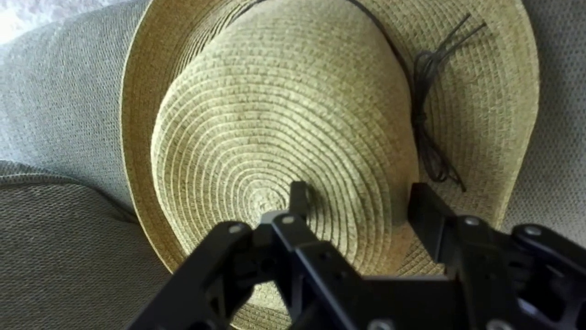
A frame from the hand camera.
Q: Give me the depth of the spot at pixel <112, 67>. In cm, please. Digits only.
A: 30.4
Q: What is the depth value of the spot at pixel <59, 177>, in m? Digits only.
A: 0.327
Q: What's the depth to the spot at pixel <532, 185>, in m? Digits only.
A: 0.234
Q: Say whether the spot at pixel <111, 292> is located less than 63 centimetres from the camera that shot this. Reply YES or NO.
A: YES
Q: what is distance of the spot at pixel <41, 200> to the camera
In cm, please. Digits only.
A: 30.9
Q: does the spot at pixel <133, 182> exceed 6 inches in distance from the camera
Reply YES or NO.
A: YES
